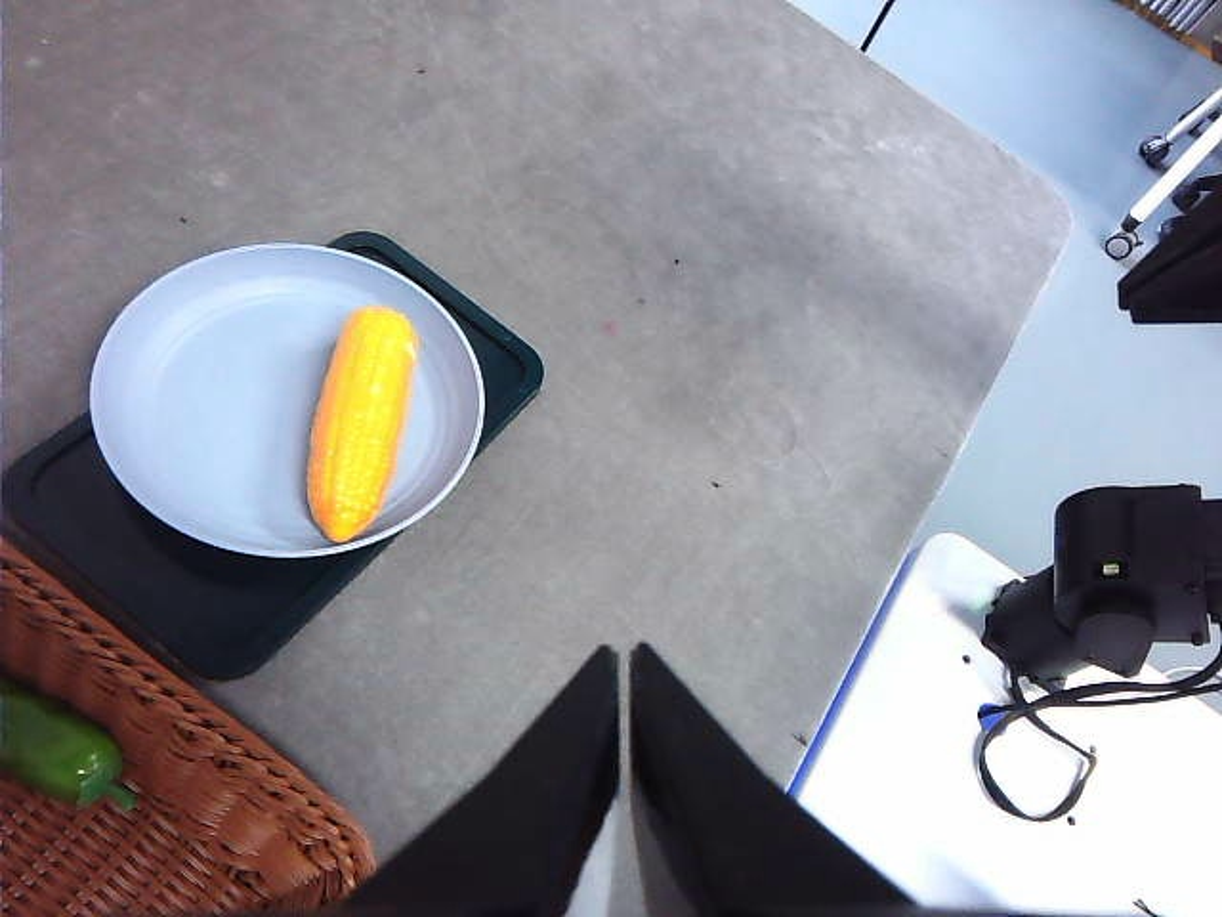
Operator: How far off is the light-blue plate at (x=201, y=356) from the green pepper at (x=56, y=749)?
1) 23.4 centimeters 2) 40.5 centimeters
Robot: 1
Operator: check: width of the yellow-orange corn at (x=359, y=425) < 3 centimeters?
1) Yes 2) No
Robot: 2
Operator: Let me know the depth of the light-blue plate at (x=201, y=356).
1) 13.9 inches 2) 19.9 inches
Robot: 2
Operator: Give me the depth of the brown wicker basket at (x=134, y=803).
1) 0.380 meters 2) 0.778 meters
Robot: 1
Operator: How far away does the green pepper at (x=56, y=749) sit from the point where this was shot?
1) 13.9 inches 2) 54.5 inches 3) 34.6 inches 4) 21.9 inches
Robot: 1
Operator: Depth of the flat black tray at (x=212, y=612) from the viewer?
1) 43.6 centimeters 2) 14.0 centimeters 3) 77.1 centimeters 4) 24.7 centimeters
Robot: 1
